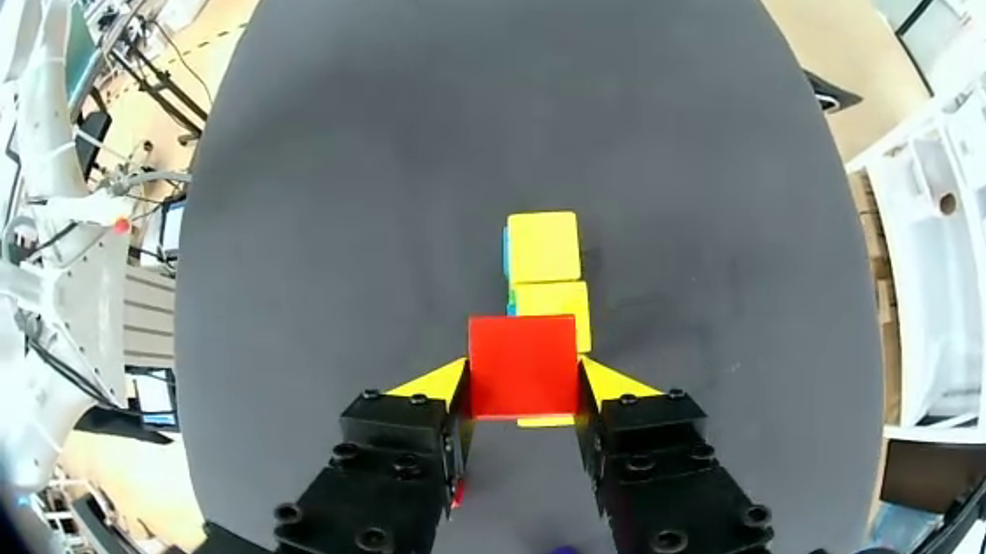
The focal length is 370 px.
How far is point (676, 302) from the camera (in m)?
0.240
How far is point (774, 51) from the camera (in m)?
0.323
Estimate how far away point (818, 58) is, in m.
1.271
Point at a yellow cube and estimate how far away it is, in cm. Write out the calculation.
Location: (544, 249)
Opposite edges: (507, 250), (577, 245)
Size in the image = sqrt((577 - 507)^2 + (250 - 245)^2) = 70 px
True size ≈ 3.0 cm
Depth = focal length * true size / size in the image = 370 * 3.0 / 70 = 15.9 cm
